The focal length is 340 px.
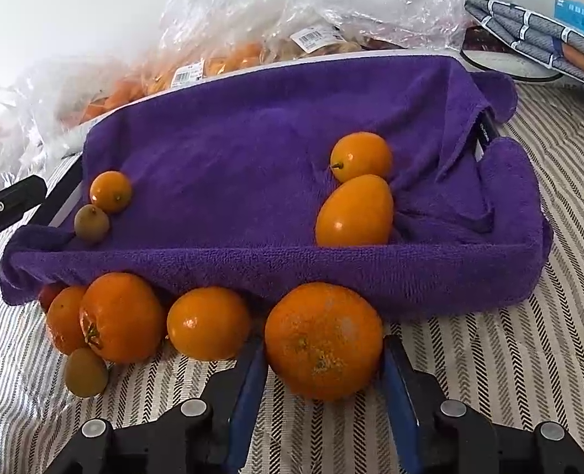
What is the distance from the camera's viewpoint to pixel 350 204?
0.141 metres

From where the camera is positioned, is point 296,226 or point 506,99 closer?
point 296,226

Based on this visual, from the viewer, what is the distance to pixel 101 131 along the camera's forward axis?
0.294 metres

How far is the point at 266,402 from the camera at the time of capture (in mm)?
123

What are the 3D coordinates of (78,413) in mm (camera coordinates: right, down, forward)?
(-114, 89, 135)

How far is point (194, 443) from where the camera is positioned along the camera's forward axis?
0.066 m

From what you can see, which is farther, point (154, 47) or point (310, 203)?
point (154, 47)

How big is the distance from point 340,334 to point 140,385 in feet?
0.338

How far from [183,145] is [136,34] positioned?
0.946 ft

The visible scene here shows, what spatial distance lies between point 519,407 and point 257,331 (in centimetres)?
11.2

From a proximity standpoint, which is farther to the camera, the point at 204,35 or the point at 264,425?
the point at 204,35

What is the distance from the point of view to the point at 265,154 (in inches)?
9.07

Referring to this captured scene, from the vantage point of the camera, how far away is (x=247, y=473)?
105 mm

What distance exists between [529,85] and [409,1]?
141 mm

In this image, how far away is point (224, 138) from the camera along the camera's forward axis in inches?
10.33

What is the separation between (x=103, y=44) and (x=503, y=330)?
1.948ft

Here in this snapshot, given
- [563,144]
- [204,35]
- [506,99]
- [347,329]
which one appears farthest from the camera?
[204,35]

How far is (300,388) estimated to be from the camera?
0.343 ft

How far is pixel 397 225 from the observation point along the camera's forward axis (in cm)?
15.5

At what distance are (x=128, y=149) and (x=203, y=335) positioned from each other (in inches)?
9.88

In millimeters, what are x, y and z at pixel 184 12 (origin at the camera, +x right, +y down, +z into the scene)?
(-150, -300, 367)

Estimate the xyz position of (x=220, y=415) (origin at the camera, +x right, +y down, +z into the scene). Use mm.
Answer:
(-19, 44, 76)

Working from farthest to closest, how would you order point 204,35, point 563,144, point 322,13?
point 204,35
point 322,13
point 563,144
